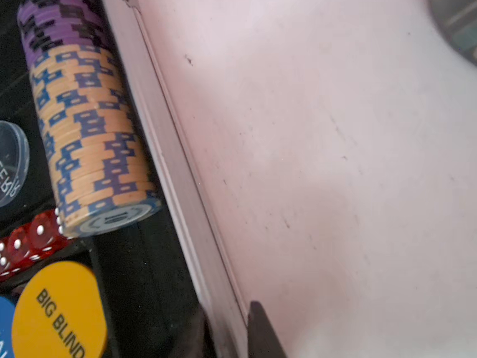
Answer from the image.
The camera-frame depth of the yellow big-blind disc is 121 mm.
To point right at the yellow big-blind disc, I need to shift 73 mm to the left and 25 mm down.
